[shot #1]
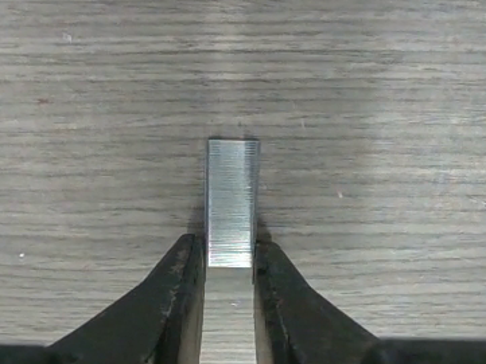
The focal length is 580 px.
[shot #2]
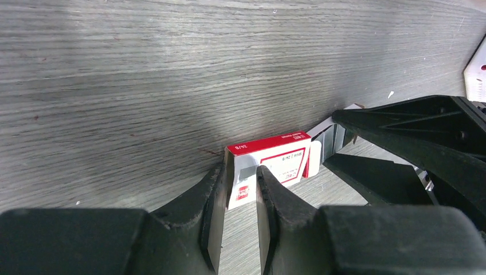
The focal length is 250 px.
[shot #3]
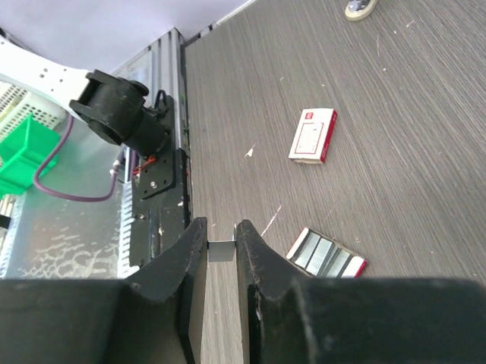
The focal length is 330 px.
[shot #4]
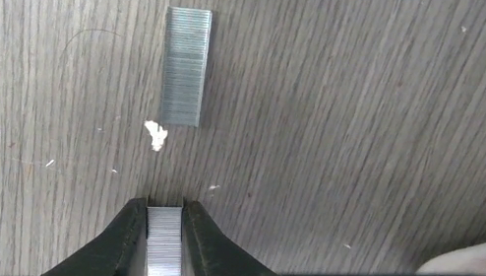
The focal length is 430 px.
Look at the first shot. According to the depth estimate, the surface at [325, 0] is 12 centimeters from the camera.
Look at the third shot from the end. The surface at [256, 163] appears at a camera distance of 15 centimeters.
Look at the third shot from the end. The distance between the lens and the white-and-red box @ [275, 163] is 16 centimeters.
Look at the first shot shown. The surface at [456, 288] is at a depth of 16 centimeters.
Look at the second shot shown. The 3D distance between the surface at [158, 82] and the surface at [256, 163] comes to 7 centimeters.
